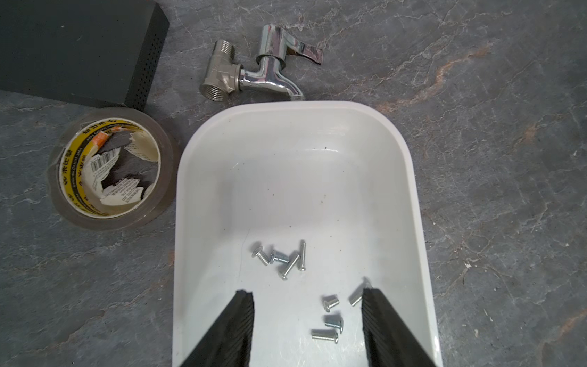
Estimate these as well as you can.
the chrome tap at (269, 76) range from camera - 22 cm
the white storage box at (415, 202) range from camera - 16 cm
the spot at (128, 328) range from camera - 21 cm
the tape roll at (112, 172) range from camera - 22 cm
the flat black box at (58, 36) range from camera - 21 cm
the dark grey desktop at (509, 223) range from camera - 22 cm
